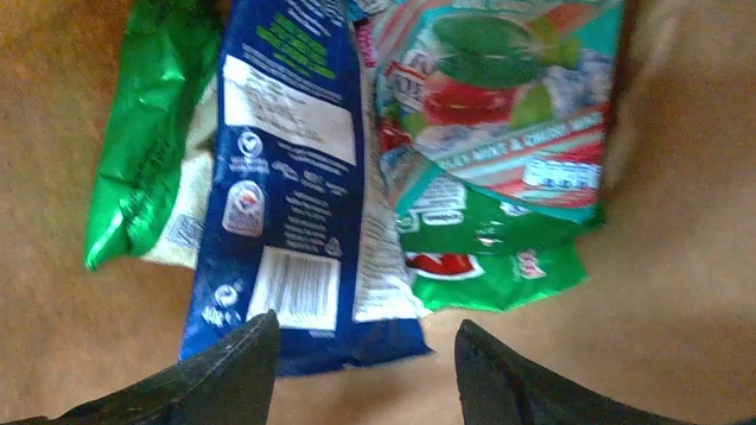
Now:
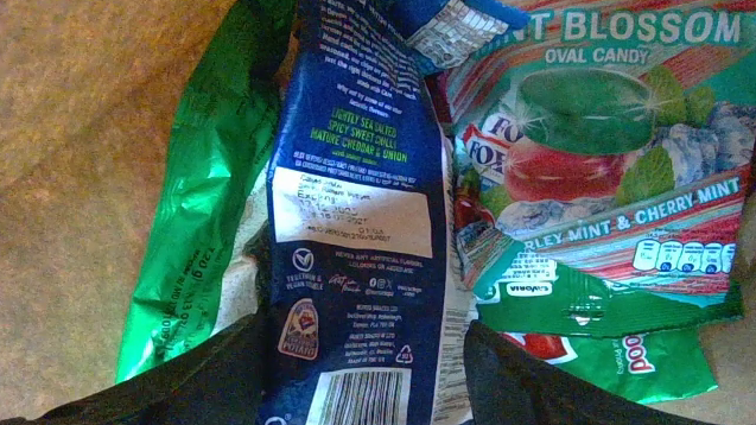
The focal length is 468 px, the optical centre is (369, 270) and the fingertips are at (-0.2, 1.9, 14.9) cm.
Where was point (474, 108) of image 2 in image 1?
[395, 47]
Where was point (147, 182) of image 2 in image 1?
[102, 88]
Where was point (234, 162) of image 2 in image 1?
[185, 69]
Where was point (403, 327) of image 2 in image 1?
[332, 221]
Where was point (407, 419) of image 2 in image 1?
[336, 306]
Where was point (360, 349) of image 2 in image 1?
[296, 233]
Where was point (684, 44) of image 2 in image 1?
[559, 0]
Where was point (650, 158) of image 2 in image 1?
[536, 92]
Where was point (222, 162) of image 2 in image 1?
[175, 65]
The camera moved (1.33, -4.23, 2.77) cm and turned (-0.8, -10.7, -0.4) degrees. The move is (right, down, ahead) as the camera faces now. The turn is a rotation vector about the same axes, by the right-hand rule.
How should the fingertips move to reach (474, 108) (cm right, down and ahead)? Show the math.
Match in image 1: (395, 47)
Lens distortion: small
Without the rotation = (395, 47) rotated by (0.8, 10.7, 0.4) degrees = (487, 33)
Parallax in y = 33 - 108 = -75 px
Pixels from centre = 33 - 270 = -237 px
Depth = (focal length * move down - pixels from centre * move ahead) / parallax = (468 * (-4.23) - (-237) * 2.77) / (-75) = (-1979.64 - (-656.49)) / (-75) = -1323.15 / (-75) = 17.6 cm
Right of the camera = (x - centre x) * depth / focal length = (474 - 369) * 17.6 / 468 = 3.9 cm
Down from the camera = (y - centre y) * depth / focal length = (108 - 270) * 17.6 / 468 = -6.1 cm
From the fingertips = (right, down, depth) - fingertips = (3.9, -6.1, 17.6) - (-0.2, 1.9, 14.9) = (4.1, -8.0, 2.7) cm
Between the fingers? no
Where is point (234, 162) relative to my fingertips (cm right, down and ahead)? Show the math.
Match in image 1: (185, 69)
Lens distortion: small
Without the rotation = (185, 69) rotated by (0.8, 10.7, 0.4) degrees = (281, 71)
Parallax in y = 71 - 162 = -91 px
Pixels from centre = 71 - 270 = -199 px
Depth = (focal length * move down - pixels from centre * move ahead) / parallax = (468 * (-4.23) - (-199) * 2.77) / (-91) = (-1979.64 - (-551.23)) / (-91) = -1428.41 / (-91) = 15.7 cm
Right of the camera = (x - centre x) * depth / focal length = (234 - 369) * 15.7 / 468 = -4.5 cm
Down from the camera = (y - centre y) * depth / focal length = (162 - 270) * 15.7 / 468 = -3.6 cm
From the fingertips = (right, down, depth) - fingertips = (-4.5, -3.6, 15.7) - (-0.2, 1.9, 14.9) = (-4.3, -5.5, 0.8) cm
Between the fingers? no
